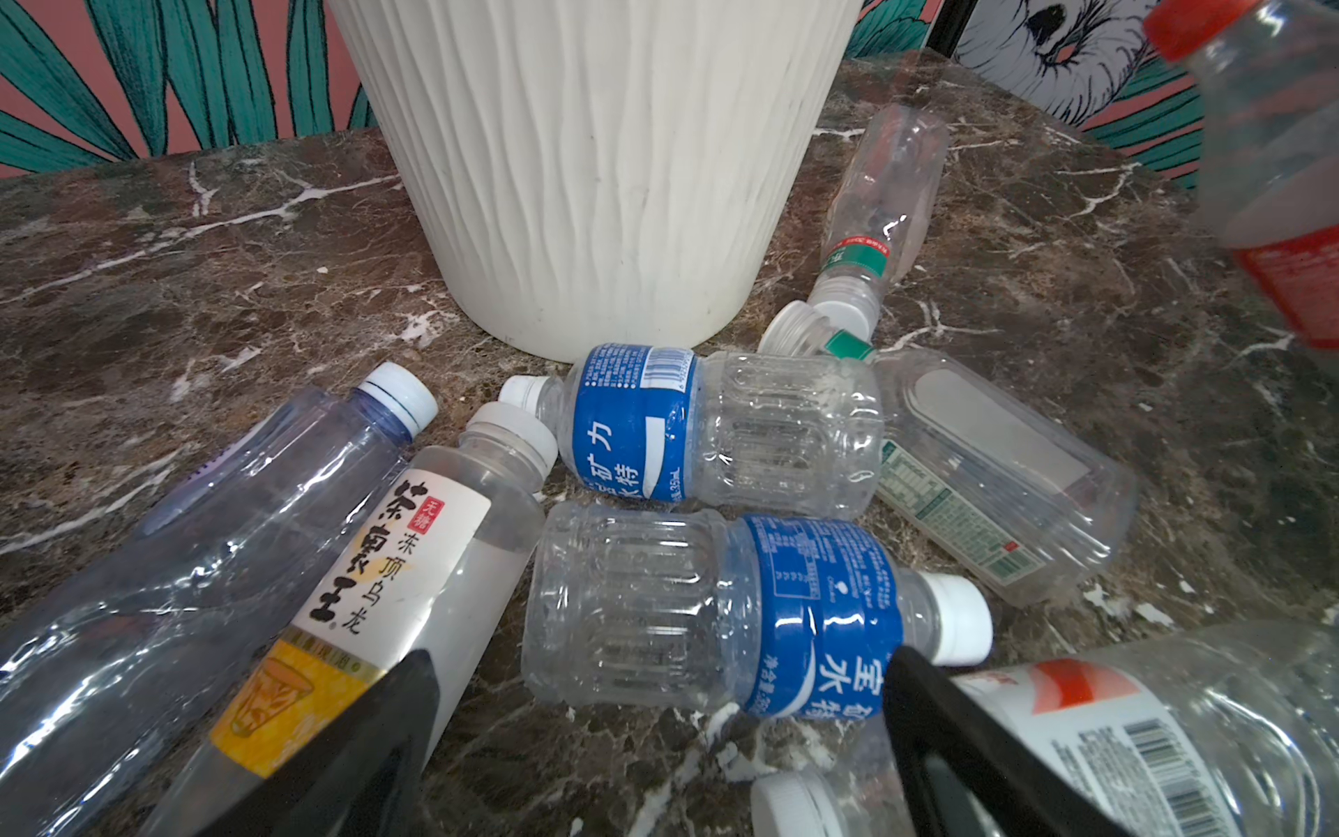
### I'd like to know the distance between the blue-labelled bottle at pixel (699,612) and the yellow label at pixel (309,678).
Roughly 4.3 inches.

